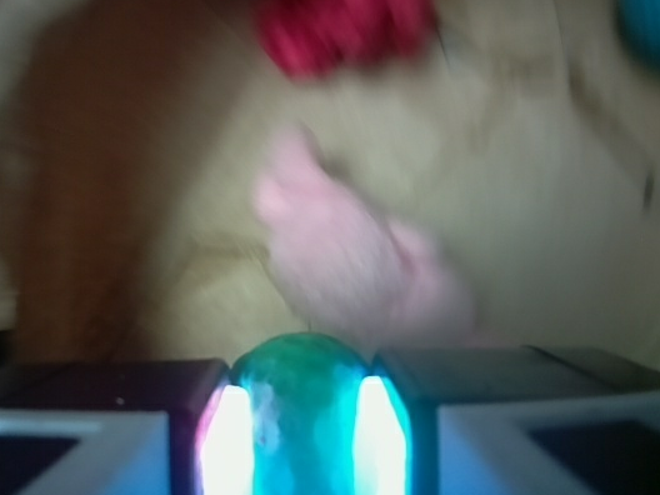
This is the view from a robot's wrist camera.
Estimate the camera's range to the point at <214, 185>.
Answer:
About 164 mm
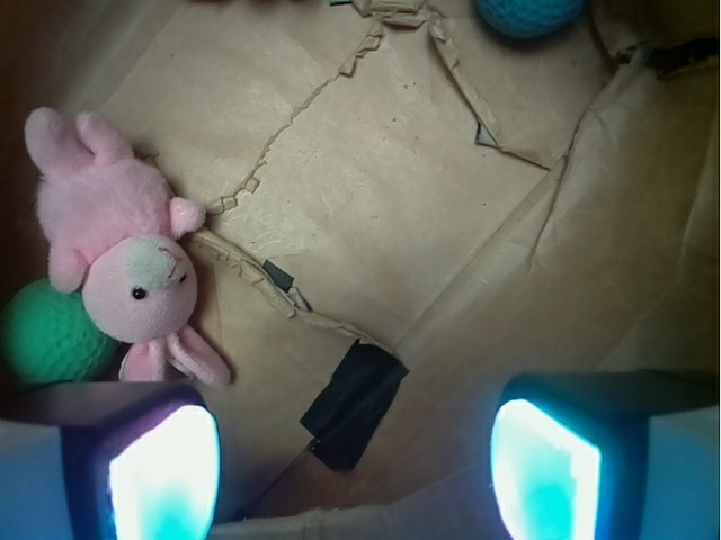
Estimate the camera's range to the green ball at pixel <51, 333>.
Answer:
About 115 mm
